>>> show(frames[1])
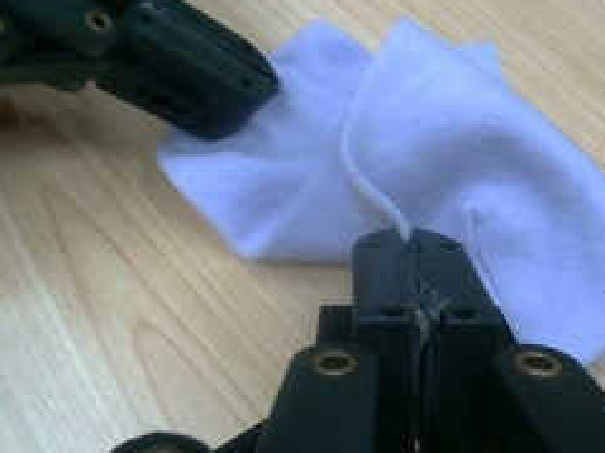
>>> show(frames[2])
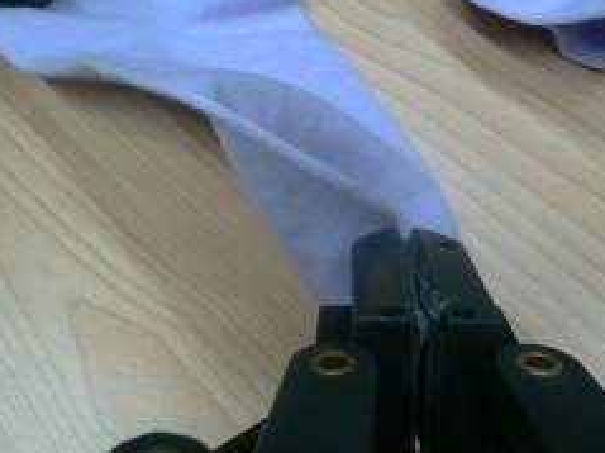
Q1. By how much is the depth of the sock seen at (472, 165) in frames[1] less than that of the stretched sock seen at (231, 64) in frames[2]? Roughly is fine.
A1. 0.05 m

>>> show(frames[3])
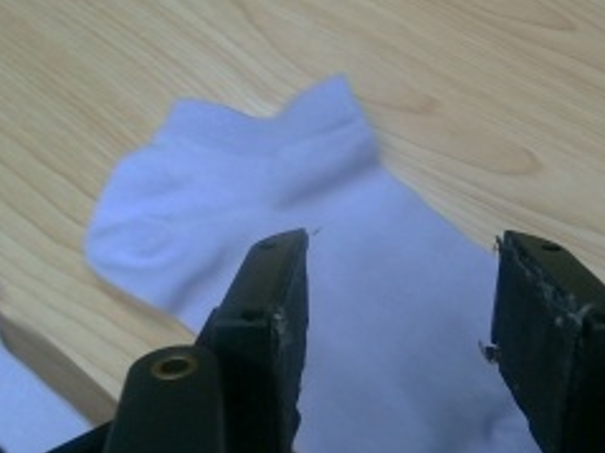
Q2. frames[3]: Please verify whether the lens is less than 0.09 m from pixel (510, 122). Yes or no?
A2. no

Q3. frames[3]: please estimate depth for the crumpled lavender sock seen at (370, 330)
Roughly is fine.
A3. 0.17 m

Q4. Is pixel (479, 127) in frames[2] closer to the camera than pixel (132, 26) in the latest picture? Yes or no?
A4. yes

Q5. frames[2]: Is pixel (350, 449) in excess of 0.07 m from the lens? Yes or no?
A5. no

